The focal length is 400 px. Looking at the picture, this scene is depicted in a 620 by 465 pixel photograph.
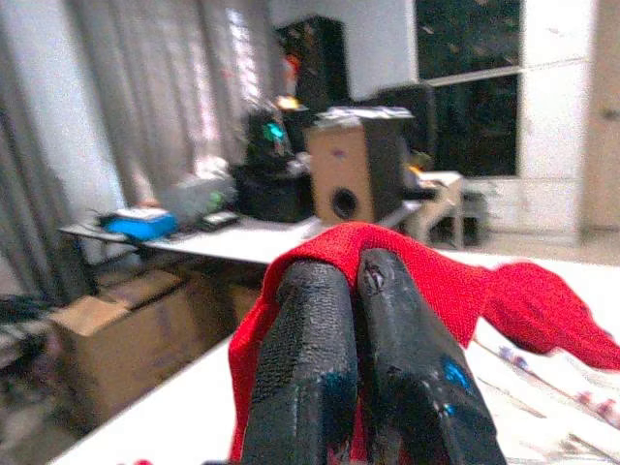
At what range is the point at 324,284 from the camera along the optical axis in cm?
7.5

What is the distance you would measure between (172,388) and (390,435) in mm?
651

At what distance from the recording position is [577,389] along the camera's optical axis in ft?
1.50

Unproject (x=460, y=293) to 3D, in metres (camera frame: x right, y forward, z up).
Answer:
(0.042, 0.113, -0.017)

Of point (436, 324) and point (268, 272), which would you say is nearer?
point (436, 324)

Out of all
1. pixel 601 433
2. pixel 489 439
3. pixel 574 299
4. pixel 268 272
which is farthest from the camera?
pixel 574 299

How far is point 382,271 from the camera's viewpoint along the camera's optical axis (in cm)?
8.0

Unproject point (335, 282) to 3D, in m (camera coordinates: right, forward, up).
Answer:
(0.004, 0.077, -0.010)

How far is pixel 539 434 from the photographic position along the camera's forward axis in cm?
43.5

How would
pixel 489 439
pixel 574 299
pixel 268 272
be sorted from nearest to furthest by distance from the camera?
pixel 489 439 < pixel 268 272 < pixel 574 299

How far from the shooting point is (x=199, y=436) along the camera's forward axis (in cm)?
52.5

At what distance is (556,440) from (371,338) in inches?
19.35

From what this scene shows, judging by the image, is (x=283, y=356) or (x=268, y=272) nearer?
(x=283, y=356)

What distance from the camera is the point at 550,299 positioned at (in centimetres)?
56.4

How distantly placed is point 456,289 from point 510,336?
1.747 feet

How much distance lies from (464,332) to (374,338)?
0.185 feet

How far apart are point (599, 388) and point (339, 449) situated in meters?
0.55

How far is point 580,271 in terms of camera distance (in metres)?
0.80

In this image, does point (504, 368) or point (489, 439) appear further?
point (504, 368)

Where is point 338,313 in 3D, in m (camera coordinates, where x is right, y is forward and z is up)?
(0.004, 0.069, -0.014)

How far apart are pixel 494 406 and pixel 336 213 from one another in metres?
0.87

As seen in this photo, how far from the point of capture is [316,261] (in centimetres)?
8.4

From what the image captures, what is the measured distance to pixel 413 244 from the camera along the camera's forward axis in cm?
11.5
